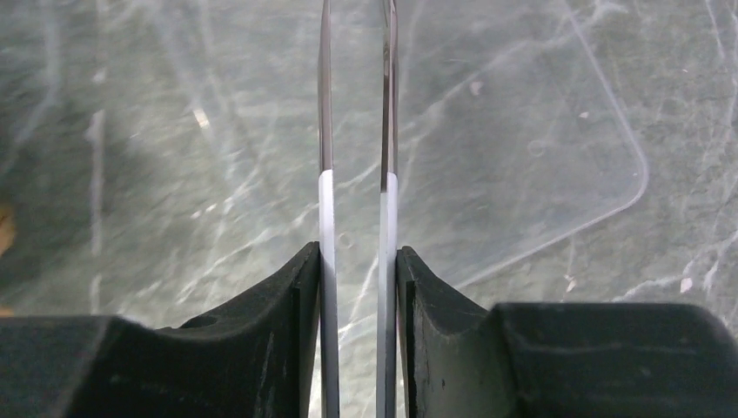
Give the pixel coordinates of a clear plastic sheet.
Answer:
(557,131)

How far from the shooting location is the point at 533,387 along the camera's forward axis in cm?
3.3

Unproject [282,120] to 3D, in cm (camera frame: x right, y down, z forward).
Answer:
(-6.3, -5.9, 25.6)

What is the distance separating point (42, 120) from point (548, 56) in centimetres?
35.1

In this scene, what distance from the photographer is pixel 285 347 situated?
0.292 feet

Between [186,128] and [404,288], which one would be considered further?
[186,128]

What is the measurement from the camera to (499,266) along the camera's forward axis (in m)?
0.25

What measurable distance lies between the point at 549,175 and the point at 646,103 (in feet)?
0.27

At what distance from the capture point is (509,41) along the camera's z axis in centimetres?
25.7

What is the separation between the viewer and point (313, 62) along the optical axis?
0.26m

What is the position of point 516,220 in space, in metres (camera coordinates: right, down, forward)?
(0.095, 0.009, 0.254)

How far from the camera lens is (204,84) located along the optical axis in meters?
0.26

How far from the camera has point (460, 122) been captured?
25.6cm

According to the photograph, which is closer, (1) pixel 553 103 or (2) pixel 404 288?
(2) pixel 404 288

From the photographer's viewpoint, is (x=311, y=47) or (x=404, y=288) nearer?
(x=404, y=288)

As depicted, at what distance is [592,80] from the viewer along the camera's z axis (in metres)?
0.26

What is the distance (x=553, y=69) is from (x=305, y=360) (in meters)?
0.24
